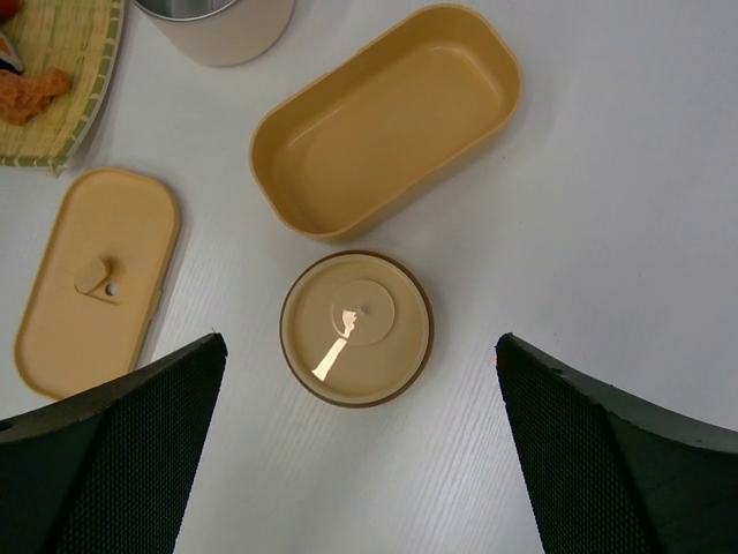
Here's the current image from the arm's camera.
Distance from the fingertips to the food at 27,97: 378 mm.
